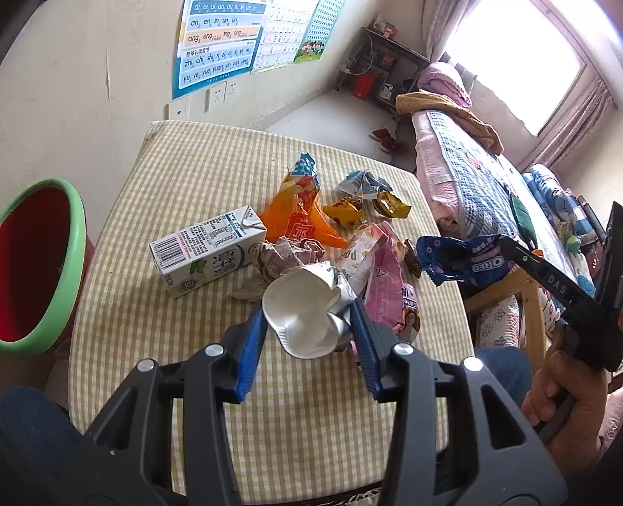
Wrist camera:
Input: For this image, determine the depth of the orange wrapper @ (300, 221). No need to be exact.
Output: Roughly 28 cm.
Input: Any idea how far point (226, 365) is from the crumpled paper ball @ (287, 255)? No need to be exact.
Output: Roughly 15 cm.
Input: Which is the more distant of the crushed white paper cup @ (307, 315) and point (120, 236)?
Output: Point (120, 236).
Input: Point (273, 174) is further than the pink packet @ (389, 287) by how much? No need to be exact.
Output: Roughly 10 cm.
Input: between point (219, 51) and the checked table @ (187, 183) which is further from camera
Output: Point (219, 51).
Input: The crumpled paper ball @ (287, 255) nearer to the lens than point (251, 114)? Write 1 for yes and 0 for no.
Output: 1
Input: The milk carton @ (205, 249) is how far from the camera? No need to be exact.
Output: Roughly 20 cm.
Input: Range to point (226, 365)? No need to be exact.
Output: Roughly 7 cm.
